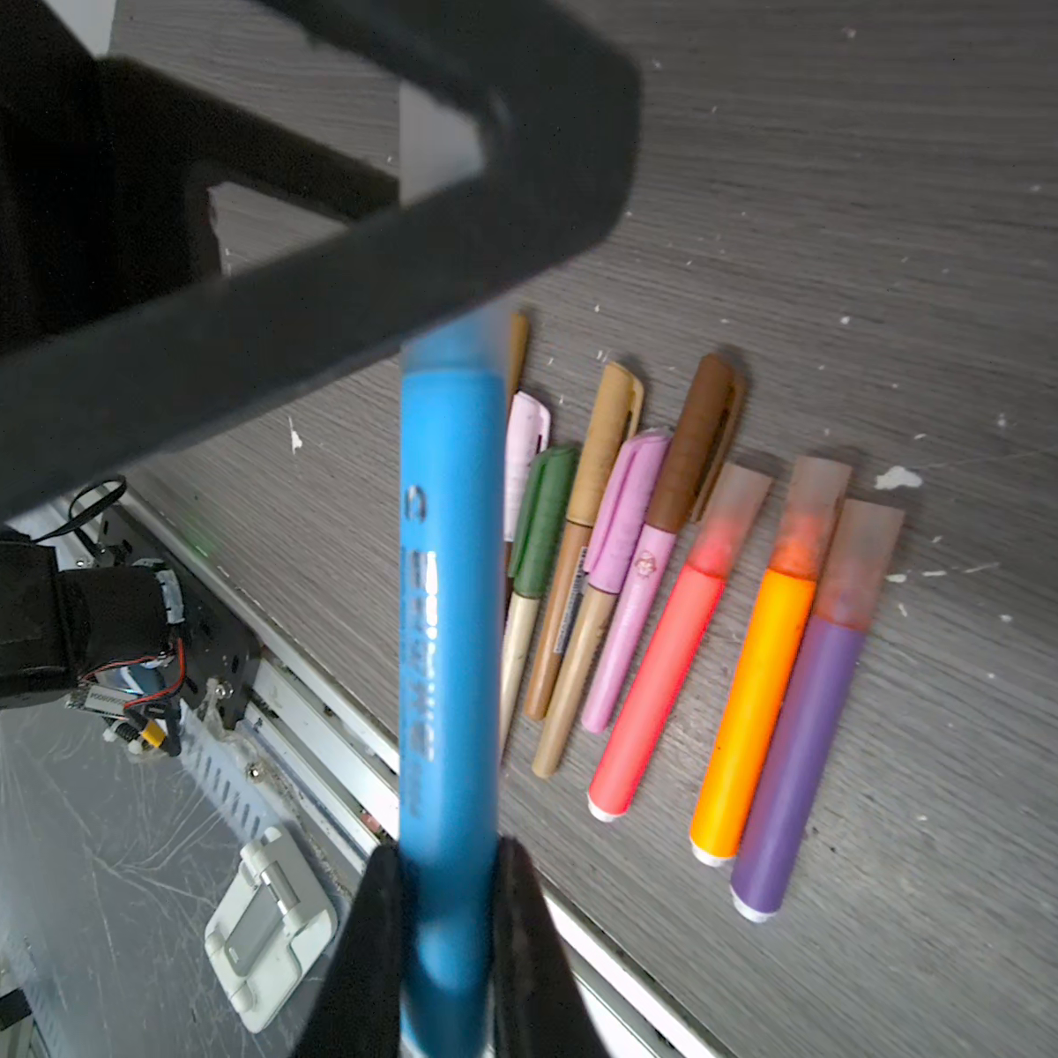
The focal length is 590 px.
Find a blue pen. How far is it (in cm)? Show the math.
Pixel: (444, 743)
Opposite edges: (399, 679), (498, 681)
Size in pixels = sqrt((498 - 399)^2 + (681 - 679)^2) = 99 px
Real size: about 1.2 cm
Distance = focal length * real size / size in pixels = 590 * 1.2 / 99 = 7.2 cm
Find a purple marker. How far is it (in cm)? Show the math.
Pixel: (868, 526)
Opposite edges: (747, 917), (875, 504)
Size in pixels = sqrt((875 - 747)^2 + (917 - 504)^2) = 432 px
Real size: about 13.1 cm
Distance = focal length * real size / size in pixels = 590 * 13.1 / 432 = 17.9 cm
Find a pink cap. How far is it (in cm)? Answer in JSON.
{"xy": [633, 479], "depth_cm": 21.7}
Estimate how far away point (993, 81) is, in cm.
16.6
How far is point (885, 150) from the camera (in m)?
0.181
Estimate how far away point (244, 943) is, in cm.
32.9
